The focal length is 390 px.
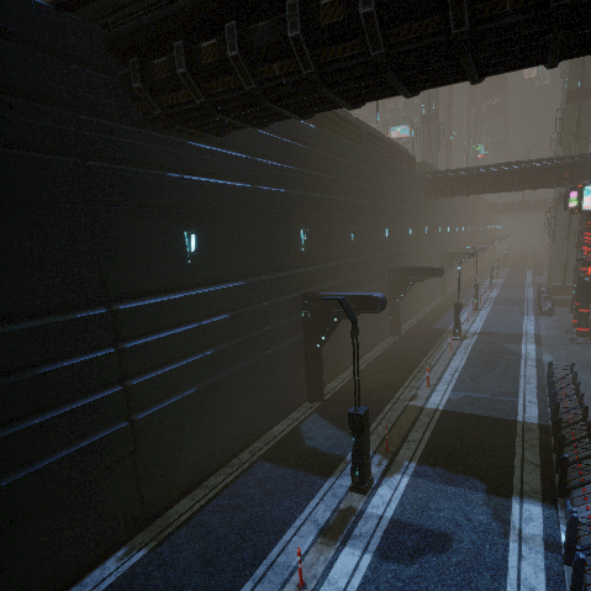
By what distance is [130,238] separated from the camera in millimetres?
10159

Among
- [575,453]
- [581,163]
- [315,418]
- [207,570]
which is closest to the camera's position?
[207,570]

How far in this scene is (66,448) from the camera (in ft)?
28.2

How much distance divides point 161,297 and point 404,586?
890 centimetres

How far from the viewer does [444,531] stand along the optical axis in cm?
907

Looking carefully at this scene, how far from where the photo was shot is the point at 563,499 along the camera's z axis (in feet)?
31.9

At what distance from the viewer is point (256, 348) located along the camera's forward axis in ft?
46.6

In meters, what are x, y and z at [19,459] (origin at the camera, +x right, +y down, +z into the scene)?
(-5.31, 3.20, 7.76)

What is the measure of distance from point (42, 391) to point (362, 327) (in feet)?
59.2

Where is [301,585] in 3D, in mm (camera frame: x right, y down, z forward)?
(132, 6152, 7877)

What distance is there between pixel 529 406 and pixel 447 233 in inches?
1369

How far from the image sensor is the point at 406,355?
23.1m

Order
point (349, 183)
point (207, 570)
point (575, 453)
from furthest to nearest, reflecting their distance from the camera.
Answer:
1. point (349, 183)
2. point (575, 453)
3. point (207, 570)

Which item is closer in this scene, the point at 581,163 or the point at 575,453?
the point at 575,453

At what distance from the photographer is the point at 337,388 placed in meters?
18.9

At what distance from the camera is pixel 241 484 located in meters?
11.8

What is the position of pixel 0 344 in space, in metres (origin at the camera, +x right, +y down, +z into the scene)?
(-5.38, 0.94, 7.58)

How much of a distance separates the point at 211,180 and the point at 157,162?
1.97m

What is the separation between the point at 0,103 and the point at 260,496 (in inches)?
421

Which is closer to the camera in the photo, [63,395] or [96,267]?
[63,395]

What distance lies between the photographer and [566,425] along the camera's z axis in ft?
41.4

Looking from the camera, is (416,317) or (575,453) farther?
(416,317)

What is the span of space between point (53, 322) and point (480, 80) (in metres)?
9.95
